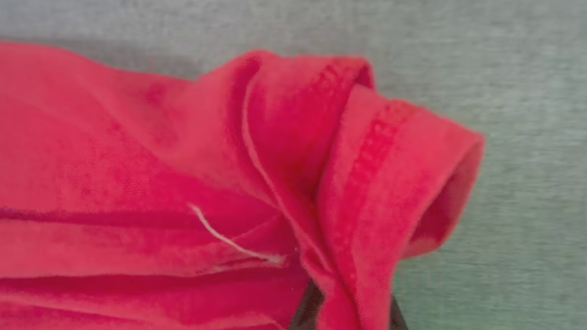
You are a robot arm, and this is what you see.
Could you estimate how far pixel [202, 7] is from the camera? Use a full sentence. Seen from the camera, pixel [202, 7] lies at a depth of 12.5 centimetres.
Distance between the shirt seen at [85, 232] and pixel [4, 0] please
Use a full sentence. distance from the shirt seen at [85, 232] to pixel [4, 0] is roughly 8.5 centimetres
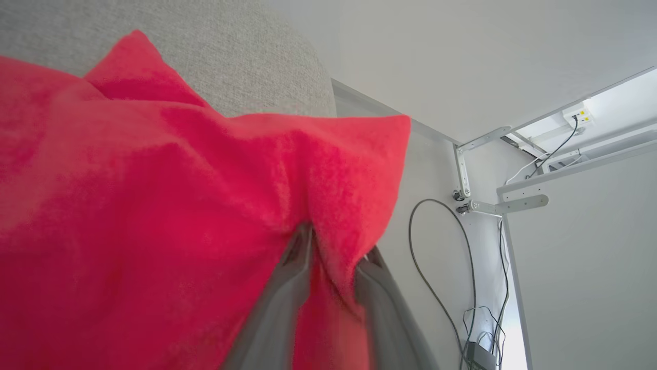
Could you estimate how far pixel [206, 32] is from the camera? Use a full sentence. Seen from the camera, pixel [206, 32] lies at a depth of 21.9 centimetres.
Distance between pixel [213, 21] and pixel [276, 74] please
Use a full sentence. distance from pixel [213, 21] to pixel [276, 74] is roughly 7.2 centimetres
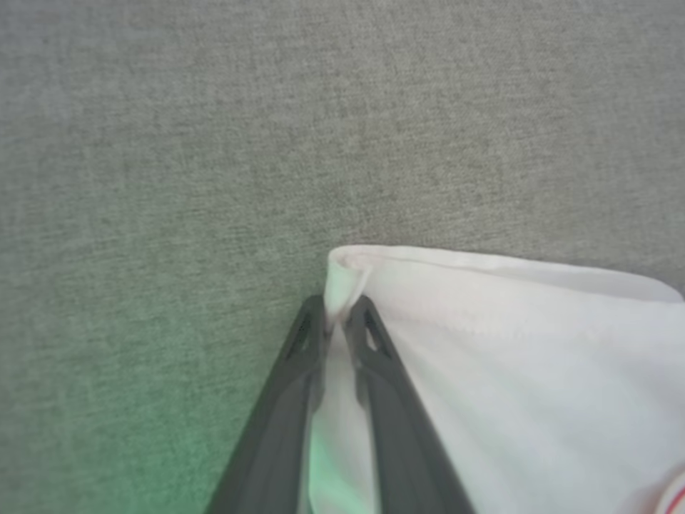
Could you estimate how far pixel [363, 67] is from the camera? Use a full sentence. Seen from the camera, pixel [363, 67] lies at a depth of 9.6 centimetres.
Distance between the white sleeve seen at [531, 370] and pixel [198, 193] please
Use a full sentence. distance from the white sleeve seen at [531, 370] to pixel [198, 193] is roughly 10.7 centimetres
